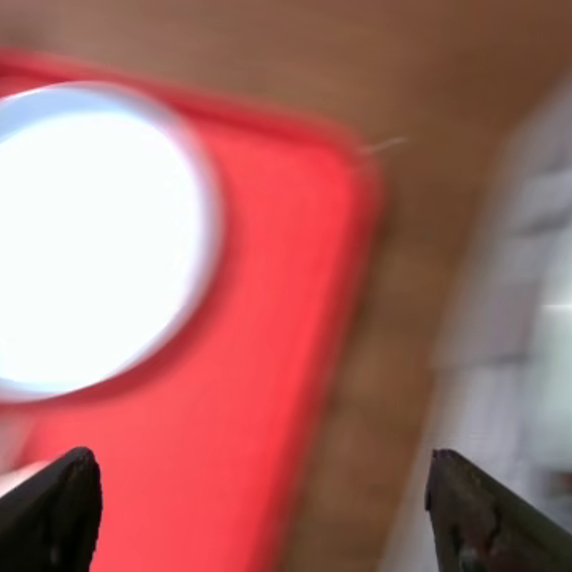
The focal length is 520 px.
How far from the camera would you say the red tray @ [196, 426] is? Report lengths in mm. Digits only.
283
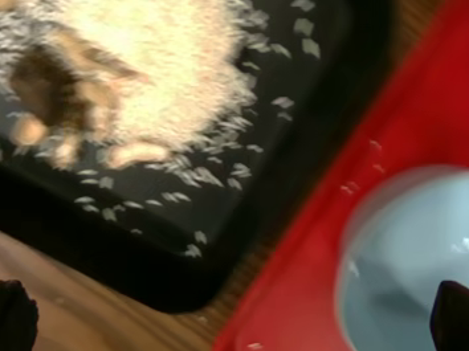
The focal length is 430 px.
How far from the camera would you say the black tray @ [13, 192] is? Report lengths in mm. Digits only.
226
